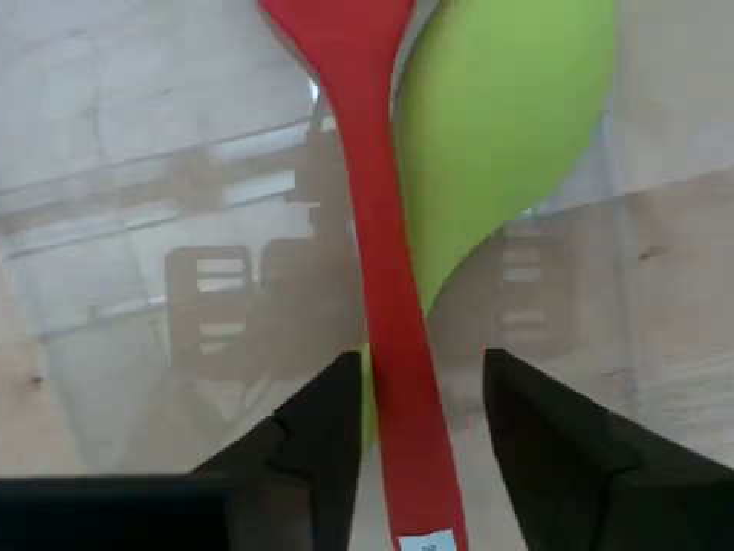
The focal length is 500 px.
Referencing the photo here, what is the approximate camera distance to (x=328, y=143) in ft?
0.371

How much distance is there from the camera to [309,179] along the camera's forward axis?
0.377 ft

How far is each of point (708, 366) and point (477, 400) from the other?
0.196 ft

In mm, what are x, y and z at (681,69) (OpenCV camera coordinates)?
(71, -46, 110)

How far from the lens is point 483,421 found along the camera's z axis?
0.127m

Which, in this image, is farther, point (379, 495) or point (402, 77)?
point (379, 495)

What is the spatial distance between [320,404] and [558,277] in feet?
0.232

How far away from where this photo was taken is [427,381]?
103 millimetres

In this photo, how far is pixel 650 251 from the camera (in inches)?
4.66

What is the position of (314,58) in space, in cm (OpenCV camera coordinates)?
(-1.0, -4.1, 9.5)

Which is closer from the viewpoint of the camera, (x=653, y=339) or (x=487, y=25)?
(x=487, y=25)

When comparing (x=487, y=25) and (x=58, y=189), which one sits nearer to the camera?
(x=487, y=25)

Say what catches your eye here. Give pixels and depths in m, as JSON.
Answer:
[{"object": "green spoon", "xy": [506, 130], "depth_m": 0.099}, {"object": "red spatula", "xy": [376, 230], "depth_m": 0.100}]

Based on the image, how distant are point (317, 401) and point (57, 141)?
0.288ft

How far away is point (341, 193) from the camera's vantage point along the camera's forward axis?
0.379ft

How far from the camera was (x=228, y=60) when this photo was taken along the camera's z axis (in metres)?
0.110

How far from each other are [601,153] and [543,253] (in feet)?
0.086

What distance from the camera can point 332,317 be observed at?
0.399 feet
